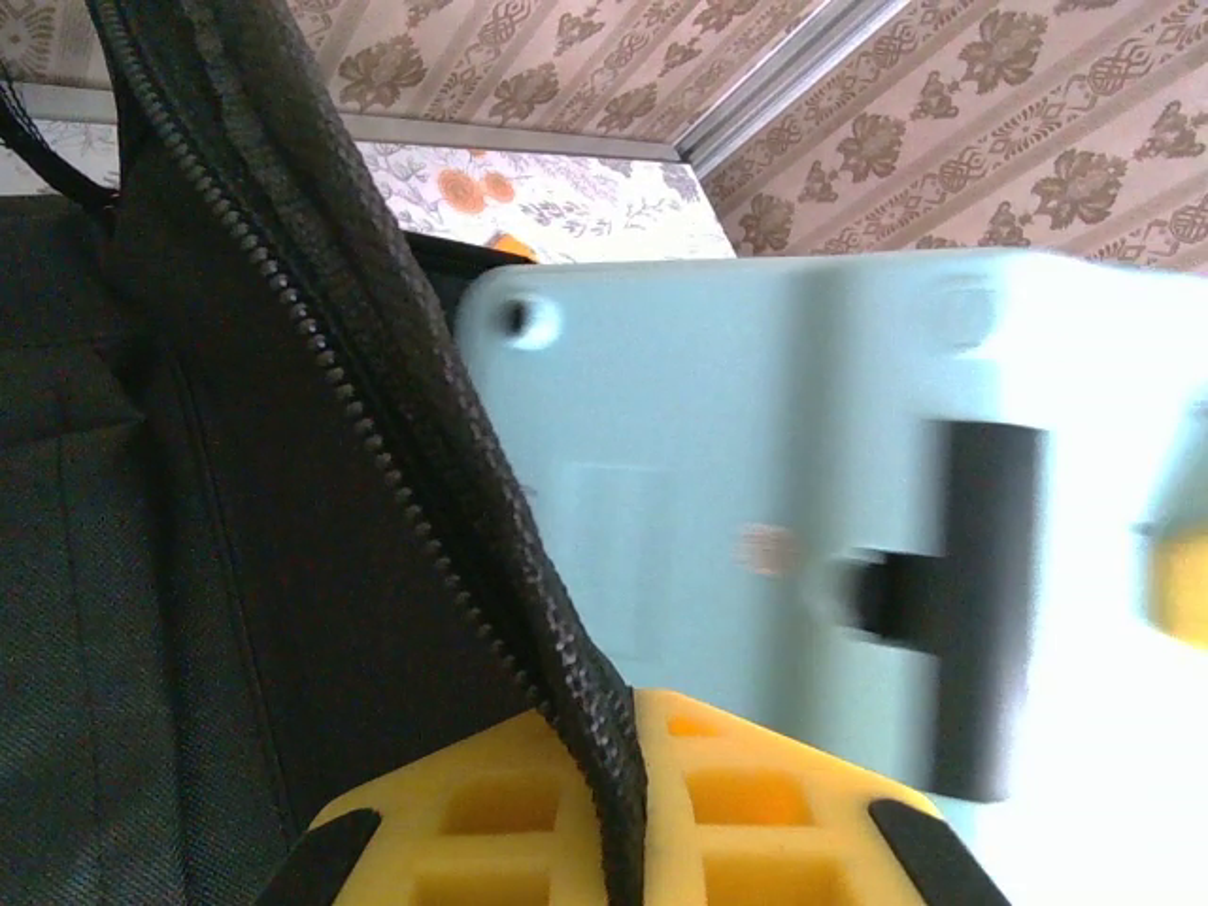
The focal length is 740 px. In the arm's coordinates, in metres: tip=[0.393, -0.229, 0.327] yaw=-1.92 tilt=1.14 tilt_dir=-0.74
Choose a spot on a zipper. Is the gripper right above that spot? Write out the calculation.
Zipper: pixel (597, 721)
Spot straight below the gripper: (160, 841)
Gap right in the picture: about -0.021 m (measured in the arm's xy plane; from this camera angle, the point appears right of the landing spot)
Gap up in the picture: about -0.006 m (measured in the arm's xy plane; from this camera angle, the point appears above the landing spot)
Picture right, in the arm's axes = (cos(yaw), sin(yaw)) = (cos(-1.92), sin(-1.92)) = (-0.342, -0.940)
Picture up, in the arm's axes = (-sin(yaw), cos(yaw)) = (0.940, -0.342)
Move = gap right * picture right + gap up * picture up = -0.021 * (-0.342, -0.940) + (-0.006) * (0.940, -0.342) = (0.002, 0.022) m
Goal = tip + move = (0.393, -0.229) + (0.002, 0.022) = (0.395, -0.207) m
Length of the move = sqrt(0.002^2 + 0.022^2) = 0.022 m
Lined up (within 0.02 m)? 0.022 >= 0.02, so no
